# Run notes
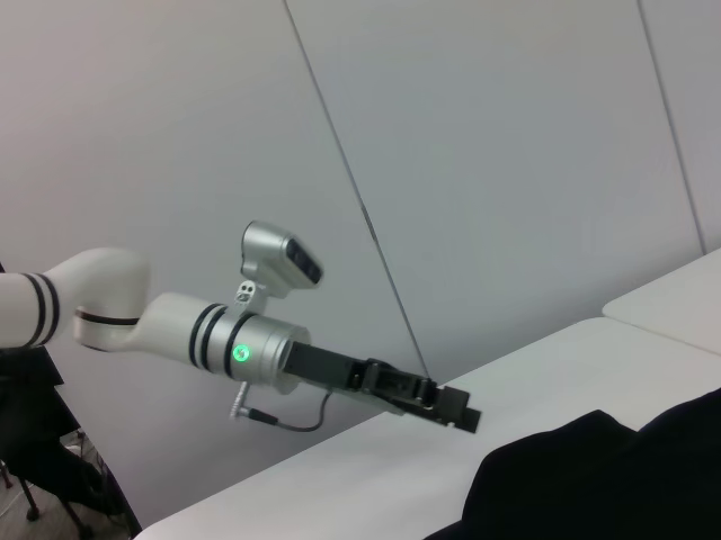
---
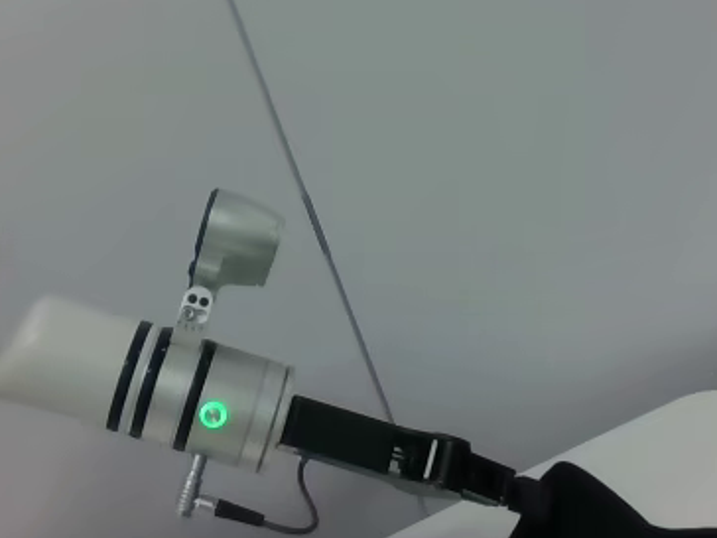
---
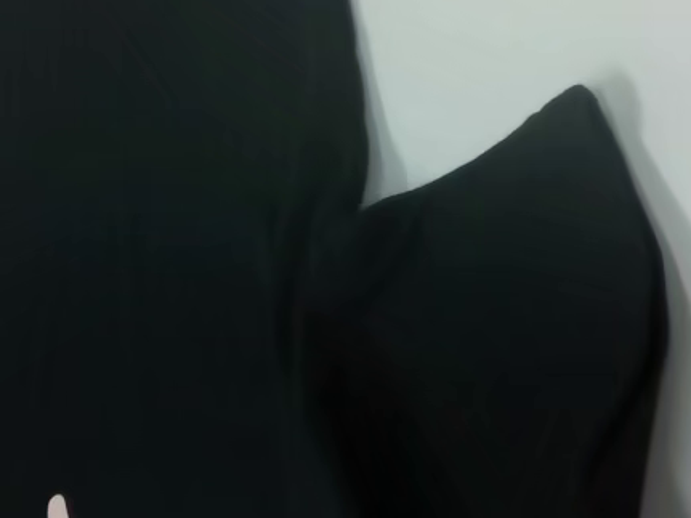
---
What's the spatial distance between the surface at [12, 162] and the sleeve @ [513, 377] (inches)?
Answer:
Around 12.0 inches.
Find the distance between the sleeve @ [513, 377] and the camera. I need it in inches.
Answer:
Around 9.4 inches.
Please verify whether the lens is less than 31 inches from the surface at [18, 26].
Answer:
Yes.
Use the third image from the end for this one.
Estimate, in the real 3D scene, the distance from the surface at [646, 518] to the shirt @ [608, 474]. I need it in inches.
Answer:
Around 2.2 inches.
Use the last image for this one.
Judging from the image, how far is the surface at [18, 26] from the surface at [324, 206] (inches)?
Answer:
Around 10.2 inches.
